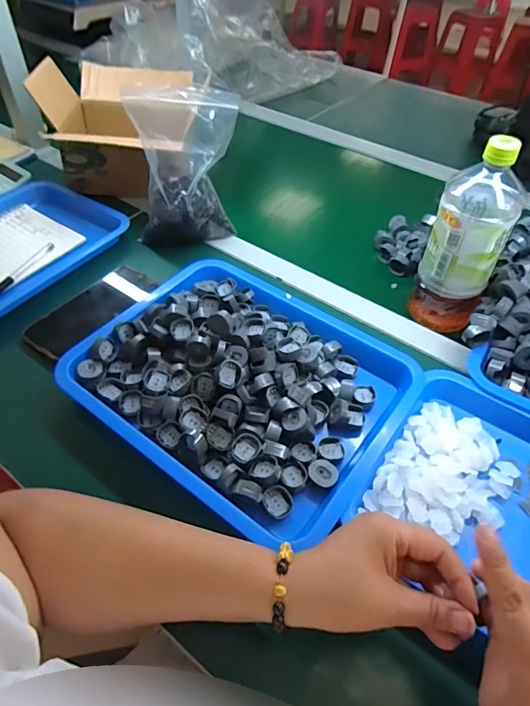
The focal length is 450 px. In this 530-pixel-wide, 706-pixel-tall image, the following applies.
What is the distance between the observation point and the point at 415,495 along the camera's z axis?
40.6 centimetres

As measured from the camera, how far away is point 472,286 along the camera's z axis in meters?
0.526

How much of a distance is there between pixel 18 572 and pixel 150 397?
18.1 centimetres

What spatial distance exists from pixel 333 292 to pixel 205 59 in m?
0.666

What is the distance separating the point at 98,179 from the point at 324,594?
0.685 metres

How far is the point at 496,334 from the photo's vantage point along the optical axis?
0.500 m

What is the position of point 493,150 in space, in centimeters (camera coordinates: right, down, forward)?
(22.5, -19.9, 44.5)

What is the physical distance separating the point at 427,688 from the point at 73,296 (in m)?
0.546

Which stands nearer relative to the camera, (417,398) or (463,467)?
(463,467)

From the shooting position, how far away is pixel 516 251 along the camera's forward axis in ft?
1.782

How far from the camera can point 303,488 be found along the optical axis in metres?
0.426

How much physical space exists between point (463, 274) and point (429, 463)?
0.226 metres

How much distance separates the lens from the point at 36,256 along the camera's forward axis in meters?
0.615

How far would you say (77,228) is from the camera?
71.6cm

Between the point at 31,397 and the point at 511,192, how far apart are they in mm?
569

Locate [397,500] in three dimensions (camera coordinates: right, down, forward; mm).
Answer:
(119, 132, 406)

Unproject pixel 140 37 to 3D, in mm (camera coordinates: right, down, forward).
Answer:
(-305, -775, 1110)

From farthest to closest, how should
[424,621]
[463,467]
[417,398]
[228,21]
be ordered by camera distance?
[228,21] > [417,398] > [463,467] > [424,621]

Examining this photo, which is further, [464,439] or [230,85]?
[230,85]

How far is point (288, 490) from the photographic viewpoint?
41.6 cm

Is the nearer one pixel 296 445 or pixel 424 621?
pixel 424 621

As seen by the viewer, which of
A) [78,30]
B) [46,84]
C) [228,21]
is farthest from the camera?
[78,30]

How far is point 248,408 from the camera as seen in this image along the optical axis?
1.493 ft
